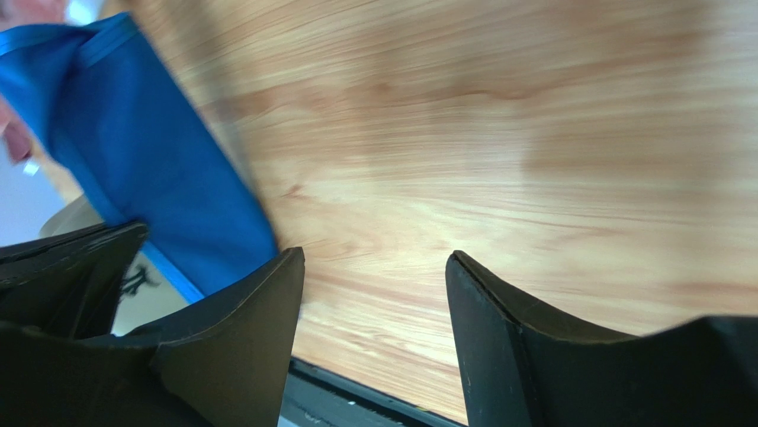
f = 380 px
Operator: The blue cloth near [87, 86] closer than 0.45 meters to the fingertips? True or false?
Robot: true
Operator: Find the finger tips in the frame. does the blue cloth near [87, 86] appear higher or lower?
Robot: higher
